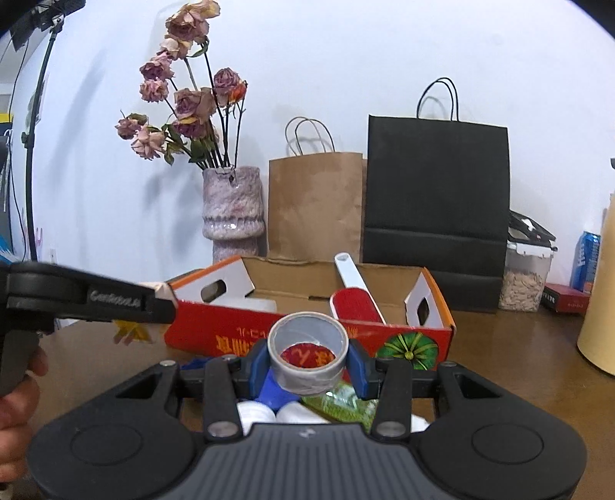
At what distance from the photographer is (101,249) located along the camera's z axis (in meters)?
0.905

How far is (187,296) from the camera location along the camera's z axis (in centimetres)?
36.4

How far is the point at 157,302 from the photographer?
0.500 ft

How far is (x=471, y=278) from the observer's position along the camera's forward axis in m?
0.433

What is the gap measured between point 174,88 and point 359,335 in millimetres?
830

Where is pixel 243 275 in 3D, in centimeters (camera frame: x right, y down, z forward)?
(-11.9, -0.6, 50.7)

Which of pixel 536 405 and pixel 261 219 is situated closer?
pixel 536 405

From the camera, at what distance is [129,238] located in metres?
0.828

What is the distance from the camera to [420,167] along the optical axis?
42.5 centimetres

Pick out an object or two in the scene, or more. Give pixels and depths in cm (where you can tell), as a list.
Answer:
- grey tape roll [308, 346]
- cream jug [602, 300]
- green bottle [338, 403]: 21.0 cm
- box [246, 339]

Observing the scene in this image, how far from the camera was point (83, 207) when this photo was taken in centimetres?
89.4

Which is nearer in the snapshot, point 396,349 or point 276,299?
point 396,349

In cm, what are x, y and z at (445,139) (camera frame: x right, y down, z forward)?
(22.8, -23.2, 39.7)

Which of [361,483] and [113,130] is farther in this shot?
[113,130]

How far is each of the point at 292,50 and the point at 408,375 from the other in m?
0.716

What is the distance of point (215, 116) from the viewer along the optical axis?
0.527 meters

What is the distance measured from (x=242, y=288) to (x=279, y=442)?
0.457 m
